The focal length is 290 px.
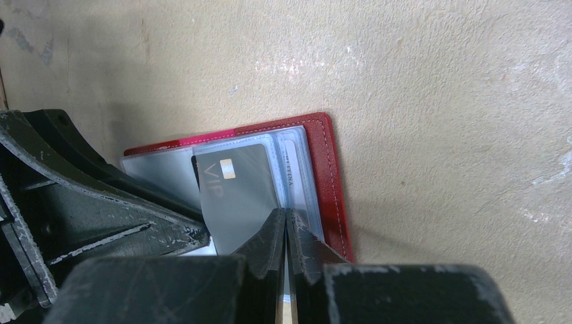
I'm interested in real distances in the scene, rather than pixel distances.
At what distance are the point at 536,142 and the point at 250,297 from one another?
0.397ft

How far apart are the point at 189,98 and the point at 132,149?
0.238 ft

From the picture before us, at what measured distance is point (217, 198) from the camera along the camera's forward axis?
169 mm

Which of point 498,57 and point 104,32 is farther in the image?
point 104,32

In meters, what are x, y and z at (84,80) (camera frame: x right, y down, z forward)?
(-0.160, -0.066, 0.224)

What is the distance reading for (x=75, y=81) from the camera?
0.231 metres

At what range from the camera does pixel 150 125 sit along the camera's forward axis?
7.99 inches

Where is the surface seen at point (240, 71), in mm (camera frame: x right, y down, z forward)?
(-28, -51, 158)

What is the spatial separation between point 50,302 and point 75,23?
0.619 ft

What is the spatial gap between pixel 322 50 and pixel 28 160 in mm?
147

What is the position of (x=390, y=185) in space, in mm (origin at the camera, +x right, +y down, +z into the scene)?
(46, 9, 137)

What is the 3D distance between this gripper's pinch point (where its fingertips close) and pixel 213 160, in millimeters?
54

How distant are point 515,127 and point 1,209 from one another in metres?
0.222

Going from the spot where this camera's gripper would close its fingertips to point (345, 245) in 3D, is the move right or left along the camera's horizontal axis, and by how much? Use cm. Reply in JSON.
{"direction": "right", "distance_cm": 3.0}

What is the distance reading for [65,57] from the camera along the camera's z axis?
0.228 metres

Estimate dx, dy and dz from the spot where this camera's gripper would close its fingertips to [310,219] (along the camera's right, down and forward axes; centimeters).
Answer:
(1.2, 0.1, 0.1)

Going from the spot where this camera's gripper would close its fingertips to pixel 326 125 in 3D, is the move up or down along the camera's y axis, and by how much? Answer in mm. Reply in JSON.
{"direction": "up", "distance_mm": 45}

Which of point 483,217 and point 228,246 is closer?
point 483,217

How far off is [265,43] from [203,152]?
0.069 m

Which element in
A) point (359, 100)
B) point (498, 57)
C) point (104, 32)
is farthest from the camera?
point (104, 32)

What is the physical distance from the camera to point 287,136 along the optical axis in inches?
5.69

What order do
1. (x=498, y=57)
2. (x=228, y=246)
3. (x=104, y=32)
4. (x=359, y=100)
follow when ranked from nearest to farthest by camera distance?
(x=498, y=57), (x=359, y=100), (x=228, y=246), (x=104, y=32)

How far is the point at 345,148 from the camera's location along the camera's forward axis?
0.143 metres

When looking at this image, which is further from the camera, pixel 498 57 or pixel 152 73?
pixel 152 73

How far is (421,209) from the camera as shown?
13.3cm

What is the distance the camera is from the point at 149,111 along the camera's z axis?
0.200 metres

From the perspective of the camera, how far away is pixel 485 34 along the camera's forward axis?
106mm
